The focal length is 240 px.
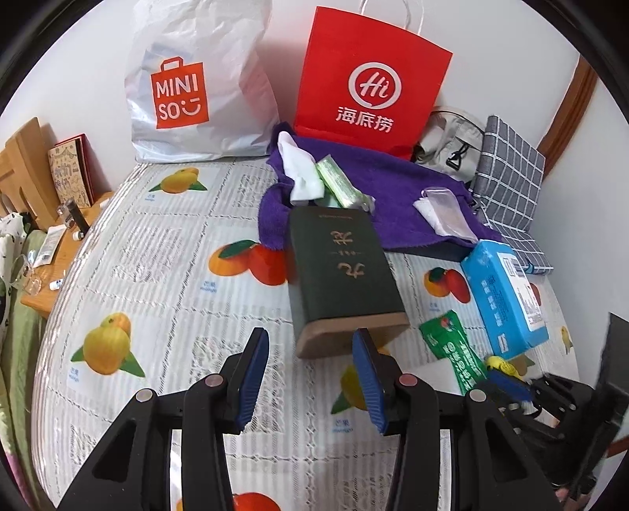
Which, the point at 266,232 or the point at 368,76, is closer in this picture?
the point at 266,232

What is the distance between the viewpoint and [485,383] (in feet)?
0.560

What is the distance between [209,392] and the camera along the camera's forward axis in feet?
0.225

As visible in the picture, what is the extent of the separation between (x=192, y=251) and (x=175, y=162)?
19.8 centimetres

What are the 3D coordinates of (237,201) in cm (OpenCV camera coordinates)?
(-9.4, -9.2, 29.0)

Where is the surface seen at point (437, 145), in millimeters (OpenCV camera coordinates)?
(250, -252, 380)

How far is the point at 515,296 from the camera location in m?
0.214

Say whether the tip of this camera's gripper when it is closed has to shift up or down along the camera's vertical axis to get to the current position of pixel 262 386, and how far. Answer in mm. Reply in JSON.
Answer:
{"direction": "down", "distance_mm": 56}

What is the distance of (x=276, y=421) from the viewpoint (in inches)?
6.32

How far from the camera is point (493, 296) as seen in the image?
0.787 feet

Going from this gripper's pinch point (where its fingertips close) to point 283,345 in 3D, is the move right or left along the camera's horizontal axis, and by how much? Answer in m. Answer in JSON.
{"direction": "left", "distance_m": 0.023}

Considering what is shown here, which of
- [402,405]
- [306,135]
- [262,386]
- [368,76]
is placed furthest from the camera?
[306,135]

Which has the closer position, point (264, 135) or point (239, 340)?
point (239, 340)

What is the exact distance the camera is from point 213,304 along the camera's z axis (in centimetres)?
20.8

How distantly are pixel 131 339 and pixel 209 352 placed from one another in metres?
0.079

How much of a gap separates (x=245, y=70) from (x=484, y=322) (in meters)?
0.445

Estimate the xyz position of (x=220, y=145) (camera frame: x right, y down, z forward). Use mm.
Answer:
(-131, -187, 299)

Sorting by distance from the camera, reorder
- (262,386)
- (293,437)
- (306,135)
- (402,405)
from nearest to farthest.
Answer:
(402,405) < (293,437) < (262,386) < (306,135)

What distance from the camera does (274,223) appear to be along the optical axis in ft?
0.774

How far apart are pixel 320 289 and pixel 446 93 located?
536mm

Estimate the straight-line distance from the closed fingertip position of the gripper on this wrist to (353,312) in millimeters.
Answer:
42

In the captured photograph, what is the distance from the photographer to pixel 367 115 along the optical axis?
1.084 ft

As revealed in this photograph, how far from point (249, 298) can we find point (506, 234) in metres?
0.512

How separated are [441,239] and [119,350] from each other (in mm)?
362

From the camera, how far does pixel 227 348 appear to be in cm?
18.8

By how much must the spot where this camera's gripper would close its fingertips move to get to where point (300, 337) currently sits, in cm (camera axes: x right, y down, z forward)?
(-0.7, 1.1, 3.9)

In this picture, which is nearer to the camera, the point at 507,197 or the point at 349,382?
the point at 349,382
